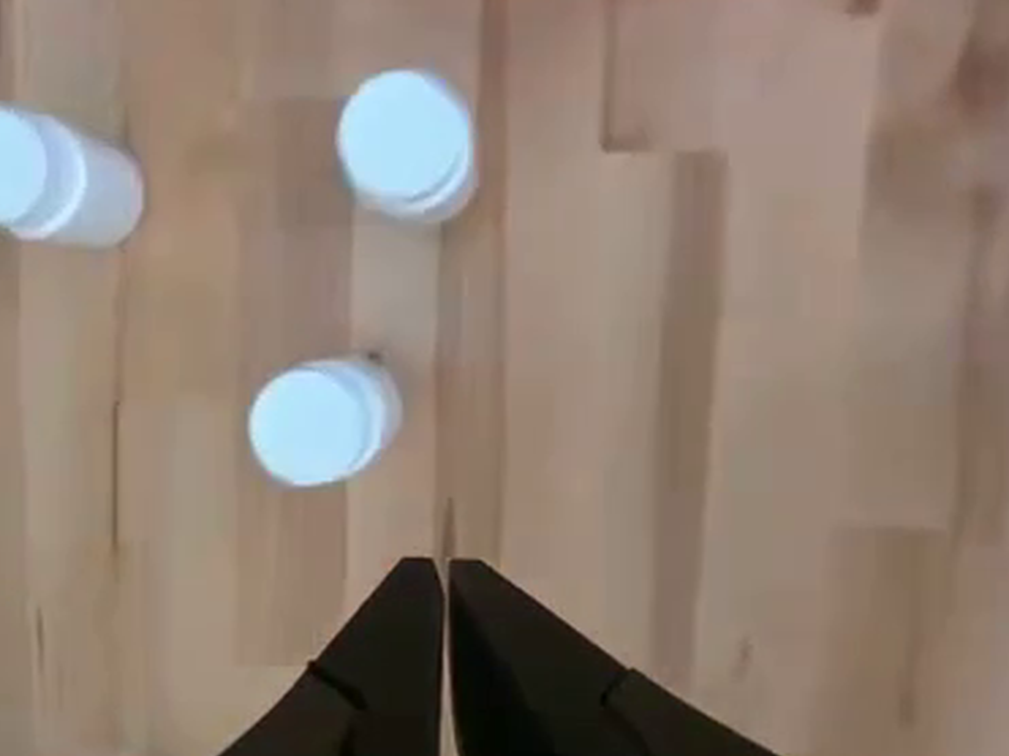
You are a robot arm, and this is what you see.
Input: What's the grasp width for the round cap @ x=401, y=121?
Output: approximately 3.7 cm
Input: Tell me the distance from the viewpoint to the round cap @ x=401, y=121.
Output: approximately 24.8 cm
Input: The bottle @ x=39, y=183 is how far from the camera?
Output: approximately 26.8 cm
